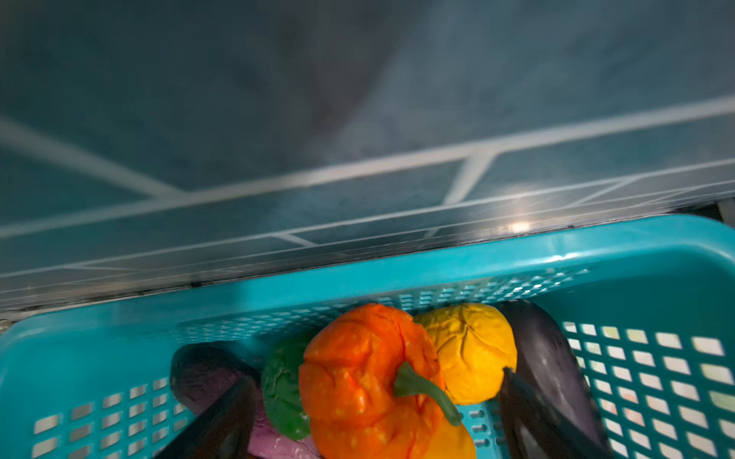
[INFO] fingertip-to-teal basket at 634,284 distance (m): 0.141
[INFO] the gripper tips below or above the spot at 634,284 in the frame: below
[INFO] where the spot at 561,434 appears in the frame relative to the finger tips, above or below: below
